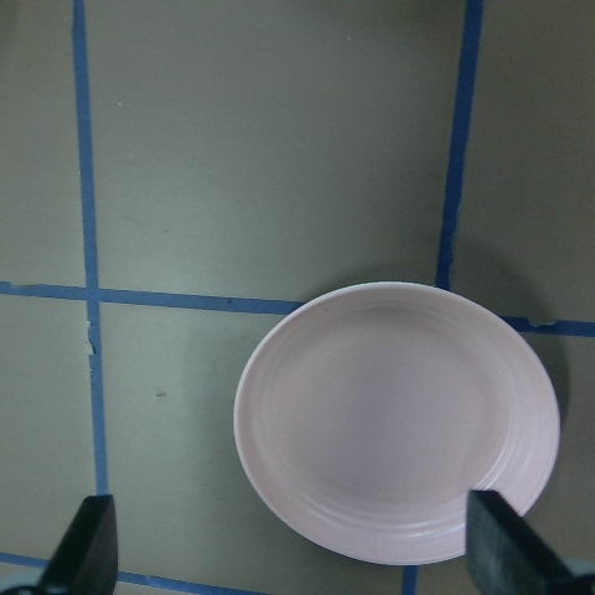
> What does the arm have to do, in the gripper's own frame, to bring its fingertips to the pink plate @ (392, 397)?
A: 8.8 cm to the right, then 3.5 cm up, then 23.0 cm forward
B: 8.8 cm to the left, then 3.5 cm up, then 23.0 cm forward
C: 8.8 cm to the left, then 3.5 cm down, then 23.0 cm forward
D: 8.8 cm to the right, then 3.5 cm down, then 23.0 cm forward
D
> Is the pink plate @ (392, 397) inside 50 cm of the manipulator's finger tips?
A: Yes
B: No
A
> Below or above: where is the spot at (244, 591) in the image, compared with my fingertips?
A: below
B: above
A
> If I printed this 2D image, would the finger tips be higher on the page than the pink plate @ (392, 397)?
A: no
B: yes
A
